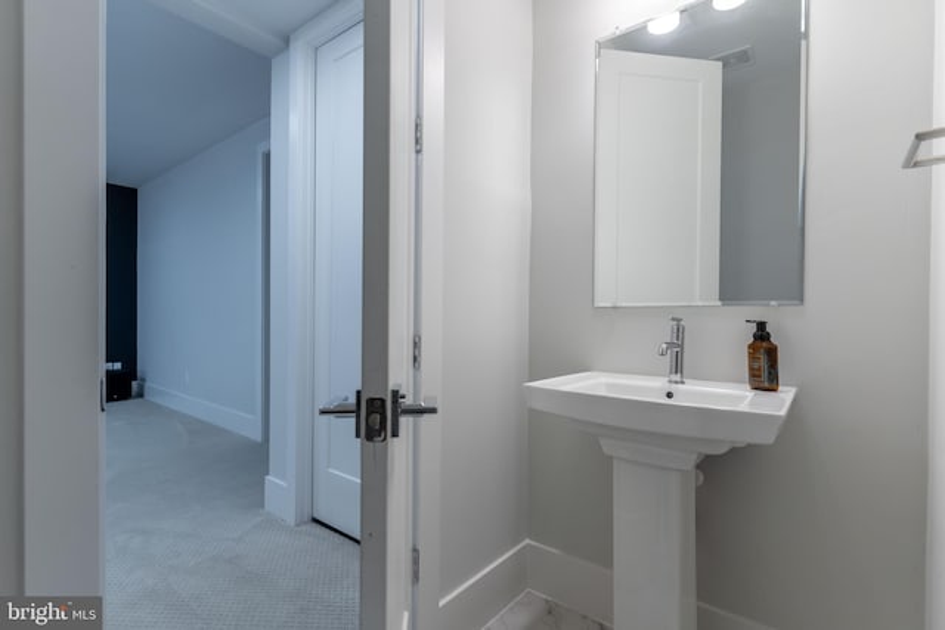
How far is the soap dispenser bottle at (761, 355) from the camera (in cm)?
119.6
